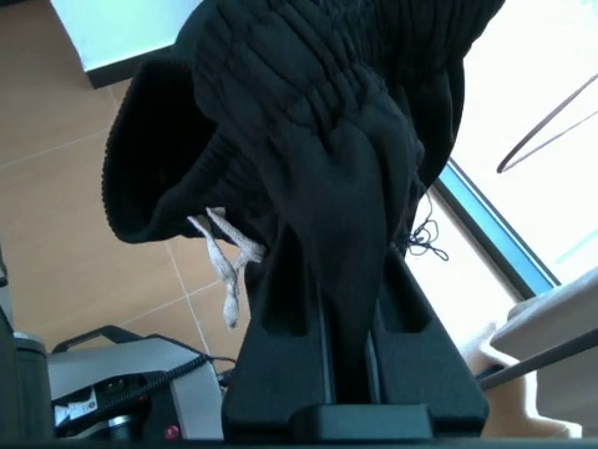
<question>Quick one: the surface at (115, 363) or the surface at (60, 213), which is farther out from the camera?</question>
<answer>surface at (60, 213)</answer>
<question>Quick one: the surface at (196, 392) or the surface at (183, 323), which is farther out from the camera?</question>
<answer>surface at (183, 323)</answer>
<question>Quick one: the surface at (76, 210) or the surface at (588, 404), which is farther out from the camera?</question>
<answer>surface at (76, 210)</answer>
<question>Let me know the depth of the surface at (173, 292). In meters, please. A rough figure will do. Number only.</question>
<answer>1.3</answer>
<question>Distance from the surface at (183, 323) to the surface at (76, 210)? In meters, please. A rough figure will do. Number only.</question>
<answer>0.6</answer>
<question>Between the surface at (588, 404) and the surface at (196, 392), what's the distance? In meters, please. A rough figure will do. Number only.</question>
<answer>1.0</answer>
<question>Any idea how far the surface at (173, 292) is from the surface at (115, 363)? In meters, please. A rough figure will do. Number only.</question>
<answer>0.4</answer>
